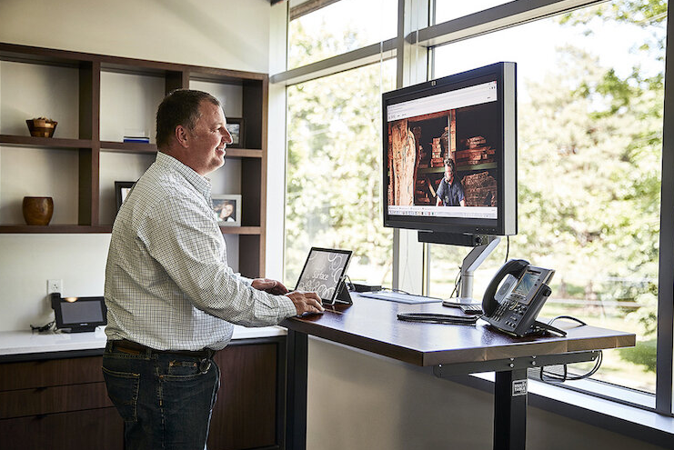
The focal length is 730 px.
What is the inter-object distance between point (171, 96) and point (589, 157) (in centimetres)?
141

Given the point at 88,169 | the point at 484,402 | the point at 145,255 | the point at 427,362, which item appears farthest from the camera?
the point at 88,169

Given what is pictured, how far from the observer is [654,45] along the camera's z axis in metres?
2.27

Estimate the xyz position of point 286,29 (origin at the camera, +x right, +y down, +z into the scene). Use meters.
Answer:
(-0.29, -1.15, 4.29)

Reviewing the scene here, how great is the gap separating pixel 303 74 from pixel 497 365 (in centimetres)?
250

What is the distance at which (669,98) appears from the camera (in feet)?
7.09

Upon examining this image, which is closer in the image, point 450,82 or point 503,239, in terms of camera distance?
point 450,82

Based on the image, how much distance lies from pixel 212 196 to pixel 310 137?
64cm

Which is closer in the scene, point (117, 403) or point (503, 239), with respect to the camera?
point (117, 403)

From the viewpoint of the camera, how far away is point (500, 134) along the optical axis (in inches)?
85.5

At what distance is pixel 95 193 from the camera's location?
3540mm

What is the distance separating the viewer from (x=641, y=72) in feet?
7.57

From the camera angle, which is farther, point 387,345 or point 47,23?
point 47,23

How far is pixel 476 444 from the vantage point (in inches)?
104

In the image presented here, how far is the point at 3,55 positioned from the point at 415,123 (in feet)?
7.20

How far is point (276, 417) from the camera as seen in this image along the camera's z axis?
376 centimetres

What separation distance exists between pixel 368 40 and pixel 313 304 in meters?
1.79

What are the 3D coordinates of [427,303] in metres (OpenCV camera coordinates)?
(0.32, 0.27, 2.55)

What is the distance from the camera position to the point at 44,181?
369cm

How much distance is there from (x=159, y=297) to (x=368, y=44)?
195 cm

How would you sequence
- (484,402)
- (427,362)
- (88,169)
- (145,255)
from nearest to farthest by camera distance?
(427,362), (145,255), (484,402), (88,169)

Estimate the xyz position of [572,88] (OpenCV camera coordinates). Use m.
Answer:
(0.82, -0.48, 2.55)

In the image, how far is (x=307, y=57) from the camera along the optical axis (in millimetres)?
4057
